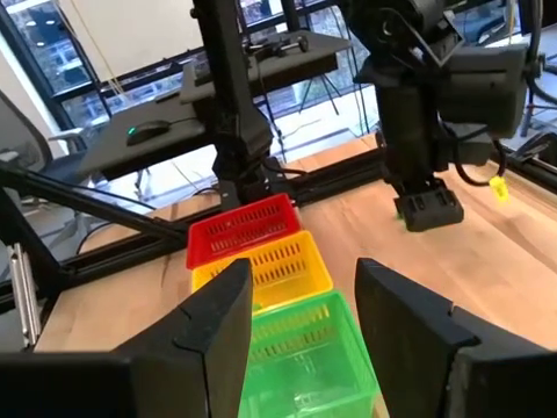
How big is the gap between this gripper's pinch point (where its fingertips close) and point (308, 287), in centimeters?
35.9

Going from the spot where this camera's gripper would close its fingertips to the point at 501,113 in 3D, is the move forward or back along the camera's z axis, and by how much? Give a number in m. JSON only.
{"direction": "forward", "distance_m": 0.207}

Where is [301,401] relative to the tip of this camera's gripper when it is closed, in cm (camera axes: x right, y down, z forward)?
(1.1, 15.7, 23.2)

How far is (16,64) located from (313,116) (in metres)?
2.517

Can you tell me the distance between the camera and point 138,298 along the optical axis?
0.544 meters

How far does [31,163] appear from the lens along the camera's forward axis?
2.314 m

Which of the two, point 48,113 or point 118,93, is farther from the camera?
point 48,113

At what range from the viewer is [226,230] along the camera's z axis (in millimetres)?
568

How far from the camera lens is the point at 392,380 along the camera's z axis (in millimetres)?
81

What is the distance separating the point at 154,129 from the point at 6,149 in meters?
1.783

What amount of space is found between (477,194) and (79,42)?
3.057 m

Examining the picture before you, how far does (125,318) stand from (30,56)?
3.423 metres

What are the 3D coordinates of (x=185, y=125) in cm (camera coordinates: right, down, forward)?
(-25.2, -22.4, 100.9)

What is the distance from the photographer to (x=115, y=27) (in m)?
2.715

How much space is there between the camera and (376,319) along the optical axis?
89 mm

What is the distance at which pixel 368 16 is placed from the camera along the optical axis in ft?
1.079

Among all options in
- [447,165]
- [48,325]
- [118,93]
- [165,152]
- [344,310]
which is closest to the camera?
[344,310]

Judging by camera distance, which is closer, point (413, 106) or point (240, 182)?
point (413, 106)

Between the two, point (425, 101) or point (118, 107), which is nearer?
point (425, 101)

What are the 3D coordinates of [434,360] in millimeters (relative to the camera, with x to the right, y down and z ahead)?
(27, 26, 64)

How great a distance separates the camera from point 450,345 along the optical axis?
0.196ft

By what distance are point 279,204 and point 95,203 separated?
278 millimetres

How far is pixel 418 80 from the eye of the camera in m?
0.342

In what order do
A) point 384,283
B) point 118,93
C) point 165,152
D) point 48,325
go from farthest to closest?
1. point 118,93
2. point 165,152
3. point 48,325
4. point 384,283

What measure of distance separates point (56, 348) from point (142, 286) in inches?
5.35

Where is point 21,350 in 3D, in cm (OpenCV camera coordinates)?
(-36.1, 19.8, 51.7)

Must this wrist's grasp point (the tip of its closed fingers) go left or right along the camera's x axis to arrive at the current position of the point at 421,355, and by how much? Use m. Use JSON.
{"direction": "right", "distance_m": 0.017}
